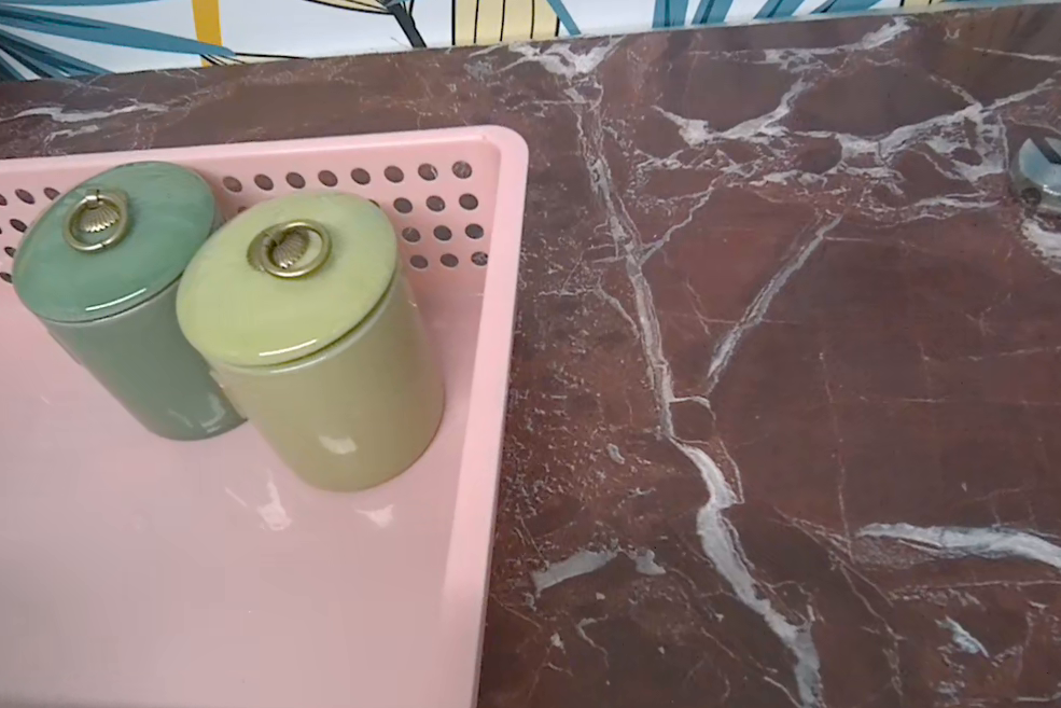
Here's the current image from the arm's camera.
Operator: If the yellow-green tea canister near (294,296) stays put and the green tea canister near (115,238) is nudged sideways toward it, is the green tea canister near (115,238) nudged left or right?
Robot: right
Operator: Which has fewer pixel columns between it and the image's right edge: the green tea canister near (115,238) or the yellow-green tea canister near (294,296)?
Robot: the yellow-green tea canister
